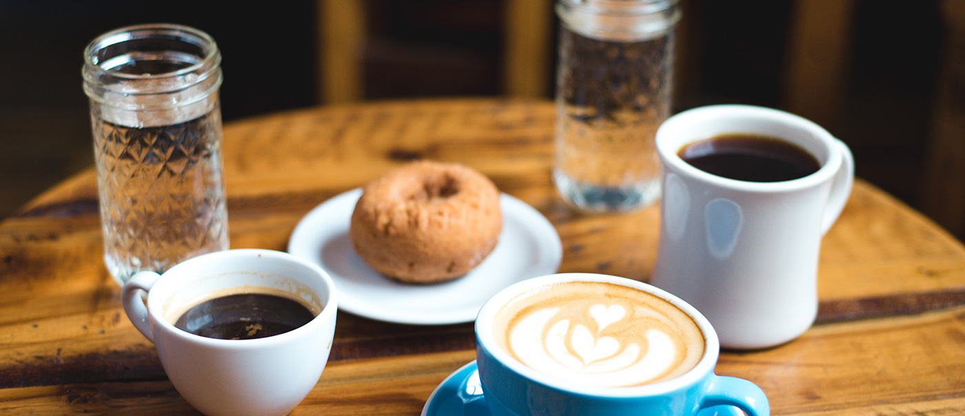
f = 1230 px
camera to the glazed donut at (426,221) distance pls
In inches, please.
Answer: about 24.8 inches
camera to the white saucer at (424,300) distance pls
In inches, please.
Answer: about 25.0 inches
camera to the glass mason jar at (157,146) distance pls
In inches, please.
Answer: about 24.5 inches
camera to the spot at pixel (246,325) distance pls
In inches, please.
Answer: about 21.3 inches
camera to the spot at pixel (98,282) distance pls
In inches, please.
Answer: about 25.5 inches
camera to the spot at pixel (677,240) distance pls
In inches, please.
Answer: about 23.7 inches
